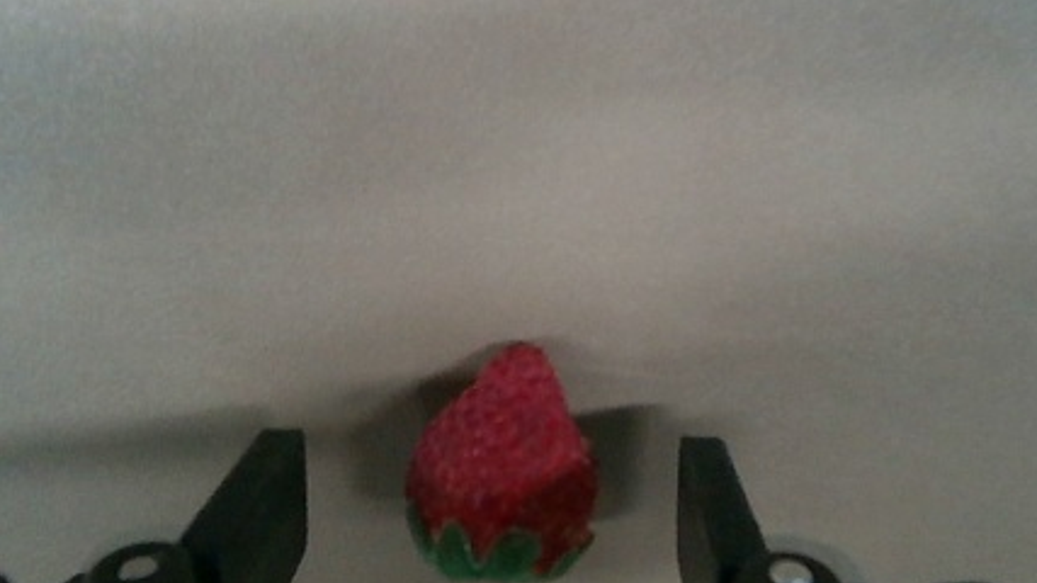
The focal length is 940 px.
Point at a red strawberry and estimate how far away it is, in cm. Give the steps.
Pixel: (501, 474)
Opposite edges: (459, 395), (540, 577)
Size in pixels = sqrt((540 - 459)**2 + (577 - 395)**2) = 199 px
True size ~ 3.0 cm
Depth = focal length * true size / size in pixels = 940 * 3.0 / 199 = 14.2 cm
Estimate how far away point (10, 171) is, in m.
0.149
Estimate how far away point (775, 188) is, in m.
0.153
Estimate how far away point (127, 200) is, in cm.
15.1
